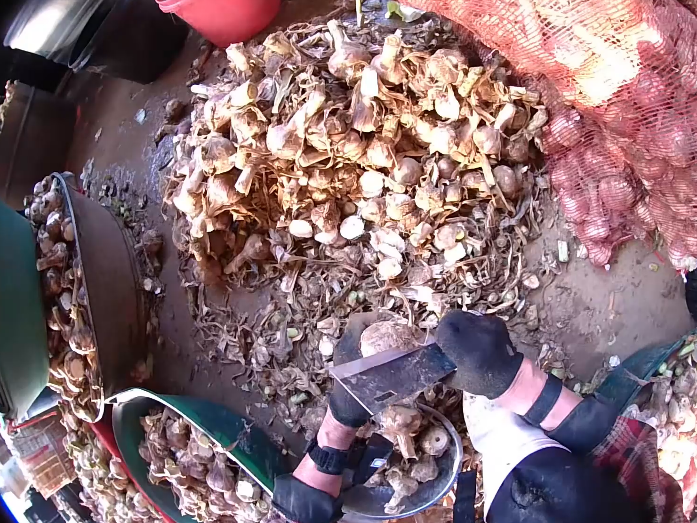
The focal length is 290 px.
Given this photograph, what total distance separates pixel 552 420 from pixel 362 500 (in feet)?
1.39

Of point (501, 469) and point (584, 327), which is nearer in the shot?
point (501, 469)

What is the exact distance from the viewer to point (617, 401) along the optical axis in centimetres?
28.4

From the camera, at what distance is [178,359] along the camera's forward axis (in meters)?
0.59

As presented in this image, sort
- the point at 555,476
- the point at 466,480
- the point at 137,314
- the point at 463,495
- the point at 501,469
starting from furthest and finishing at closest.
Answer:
the point at 137,314, the point at 466,480, the point at 463,495, the point at 501,469, the point at 555,476

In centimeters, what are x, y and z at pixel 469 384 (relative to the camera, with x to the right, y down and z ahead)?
(11.8, 12.3, 25.2)

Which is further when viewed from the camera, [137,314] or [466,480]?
[137,314]

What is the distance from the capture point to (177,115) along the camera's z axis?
55.9 cm

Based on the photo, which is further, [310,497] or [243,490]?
[243,490]

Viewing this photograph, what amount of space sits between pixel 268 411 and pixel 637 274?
863 mm

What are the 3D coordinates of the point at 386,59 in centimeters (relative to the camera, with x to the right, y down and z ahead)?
(4.3, -27.4, 31.9)

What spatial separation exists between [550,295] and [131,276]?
2.833ft

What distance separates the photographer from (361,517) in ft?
1.30

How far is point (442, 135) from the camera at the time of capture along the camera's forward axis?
37.6 cm

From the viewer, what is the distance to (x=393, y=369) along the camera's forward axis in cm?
23.5

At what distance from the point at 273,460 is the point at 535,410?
0.51 m

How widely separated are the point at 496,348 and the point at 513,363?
4.1 centimetres

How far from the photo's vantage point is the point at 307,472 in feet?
0.87

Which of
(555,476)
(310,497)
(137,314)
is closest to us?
(555,476)

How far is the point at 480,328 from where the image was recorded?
25.4 cm

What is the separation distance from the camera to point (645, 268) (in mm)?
371

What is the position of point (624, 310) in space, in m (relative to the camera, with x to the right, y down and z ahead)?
(0.574, 0.103, 0.393)

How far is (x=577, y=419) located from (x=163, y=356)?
2.703 ft
